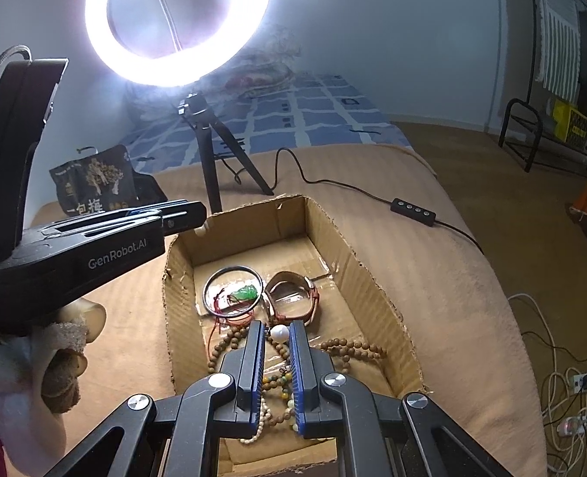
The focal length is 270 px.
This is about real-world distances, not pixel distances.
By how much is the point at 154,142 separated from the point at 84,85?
0.41 metres

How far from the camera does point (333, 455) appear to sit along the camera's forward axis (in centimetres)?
12.4

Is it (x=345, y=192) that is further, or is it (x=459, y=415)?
(x=345, y=192)

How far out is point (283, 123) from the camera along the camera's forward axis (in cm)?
71.5

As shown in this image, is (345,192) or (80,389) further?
(345,192)

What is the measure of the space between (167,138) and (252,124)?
0.916ft

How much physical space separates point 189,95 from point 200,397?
0.35 metres

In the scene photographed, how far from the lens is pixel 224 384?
0.07 metres

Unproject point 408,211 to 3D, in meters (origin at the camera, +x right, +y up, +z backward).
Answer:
(0.166, 0.041, -0.359)

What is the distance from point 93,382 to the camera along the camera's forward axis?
8.21 inches

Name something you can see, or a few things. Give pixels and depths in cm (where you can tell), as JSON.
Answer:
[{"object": "cardboard box", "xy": [373, 283], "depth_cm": 21.8}, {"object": "white pearl", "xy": [279, 331]}]

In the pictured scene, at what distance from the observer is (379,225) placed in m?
0.36

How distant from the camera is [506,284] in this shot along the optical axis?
0.63 m

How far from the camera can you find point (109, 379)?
8.41 inches

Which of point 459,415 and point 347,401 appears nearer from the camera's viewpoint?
point 347,401

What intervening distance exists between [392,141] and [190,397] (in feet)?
2.09

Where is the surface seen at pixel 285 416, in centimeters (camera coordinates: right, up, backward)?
(-0.5, -14.2, -18.0)

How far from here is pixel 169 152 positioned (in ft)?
2.11
